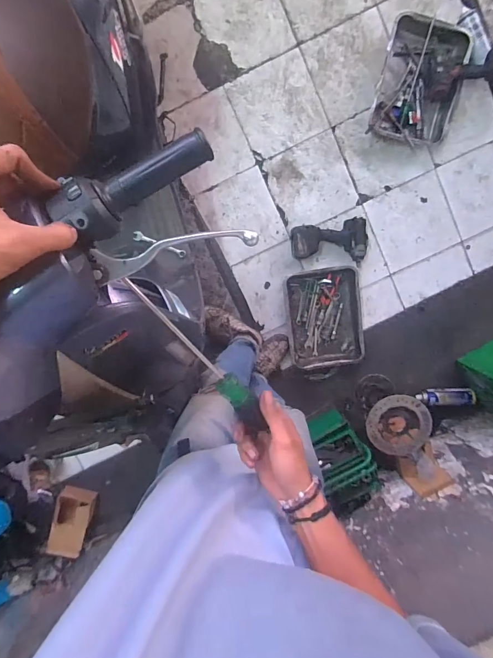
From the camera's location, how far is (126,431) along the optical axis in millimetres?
597

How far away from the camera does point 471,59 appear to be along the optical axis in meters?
1.167

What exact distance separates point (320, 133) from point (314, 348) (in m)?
0.826

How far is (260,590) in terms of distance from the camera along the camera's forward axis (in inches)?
13.57

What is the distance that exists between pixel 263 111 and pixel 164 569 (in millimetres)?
1362

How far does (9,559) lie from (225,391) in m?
1.715

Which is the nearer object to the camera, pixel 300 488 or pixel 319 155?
pixel 300 488

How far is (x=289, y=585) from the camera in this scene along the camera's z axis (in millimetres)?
357

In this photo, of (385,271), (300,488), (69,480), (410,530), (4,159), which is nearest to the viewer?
(4,159)

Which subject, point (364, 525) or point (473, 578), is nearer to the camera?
point (473, 578)

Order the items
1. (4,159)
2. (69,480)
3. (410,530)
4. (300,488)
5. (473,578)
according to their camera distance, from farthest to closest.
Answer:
1. (69,480)
2. (410,530)
3. (473,578)
4. (300,488)
5. (4,159)

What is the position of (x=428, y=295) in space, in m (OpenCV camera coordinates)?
(0.728, -0.141, 1.406)

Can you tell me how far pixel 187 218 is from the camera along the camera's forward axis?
51.07 inches

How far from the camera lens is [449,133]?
4.124 feet

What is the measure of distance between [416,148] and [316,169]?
1.230ft

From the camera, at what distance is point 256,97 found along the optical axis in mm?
1219

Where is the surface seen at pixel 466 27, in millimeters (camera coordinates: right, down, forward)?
(761, -1047, 1163)

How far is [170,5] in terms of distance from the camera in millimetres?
1160

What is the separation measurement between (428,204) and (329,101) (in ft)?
1.766

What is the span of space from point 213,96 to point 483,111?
0.985 m

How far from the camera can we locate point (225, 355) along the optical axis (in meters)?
1.156

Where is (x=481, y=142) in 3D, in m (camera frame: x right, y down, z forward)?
(0.876, -0.702, 1.278)

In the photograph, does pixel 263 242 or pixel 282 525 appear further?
pixel 263 242
